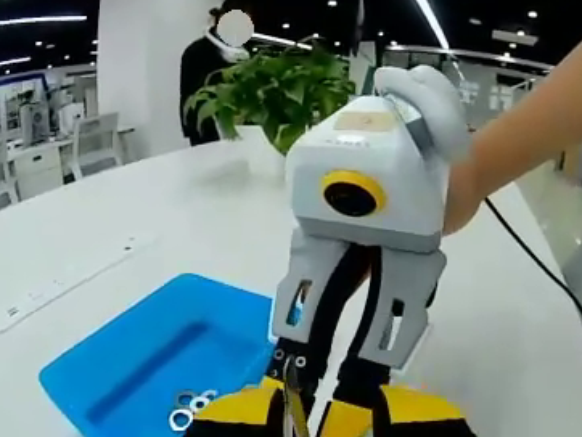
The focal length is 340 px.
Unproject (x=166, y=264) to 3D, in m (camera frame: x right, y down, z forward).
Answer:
(-0.161, 0.057, 0.413)

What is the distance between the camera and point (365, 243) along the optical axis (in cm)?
16.8

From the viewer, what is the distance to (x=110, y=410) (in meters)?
0.195

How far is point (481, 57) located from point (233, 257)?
5938 mm

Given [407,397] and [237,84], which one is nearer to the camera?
[407,397]

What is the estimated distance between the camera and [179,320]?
0.916 ft

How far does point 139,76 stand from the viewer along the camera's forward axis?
9.092ft

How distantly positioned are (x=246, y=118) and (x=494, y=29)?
5.691 m

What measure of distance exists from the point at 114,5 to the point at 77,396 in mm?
3953

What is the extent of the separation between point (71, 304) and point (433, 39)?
19.959ft

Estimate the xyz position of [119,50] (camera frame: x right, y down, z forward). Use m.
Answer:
(-1.775, -1.708, 2.832)

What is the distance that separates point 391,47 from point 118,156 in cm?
472.5

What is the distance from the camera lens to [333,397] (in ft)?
0.447

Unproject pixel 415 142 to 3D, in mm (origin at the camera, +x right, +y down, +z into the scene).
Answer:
(53, -33, 136)

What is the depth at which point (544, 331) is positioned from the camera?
255 millimetres

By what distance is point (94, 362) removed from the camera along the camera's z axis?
0.201 metres

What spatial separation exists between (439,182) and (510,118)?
114 mm

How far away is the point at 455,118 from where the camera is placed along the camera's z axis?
0.130 meters

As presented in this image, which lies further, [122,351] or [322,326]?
[122,351]

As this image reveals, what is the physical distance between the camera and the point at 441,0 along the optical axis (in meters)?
3.810

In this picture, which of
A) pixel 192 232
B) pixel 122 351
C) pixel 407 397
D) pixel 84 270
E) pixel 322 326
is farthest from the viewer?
pixel 192 232

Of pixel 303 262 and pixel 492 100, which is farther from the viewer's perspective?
pixel 492 100

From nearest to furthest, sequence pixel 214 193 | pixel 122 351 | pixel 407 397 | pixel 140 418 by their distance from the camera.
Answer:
pixel 407 397, pixel 140 418, pixel 122 351, pixel 214 193
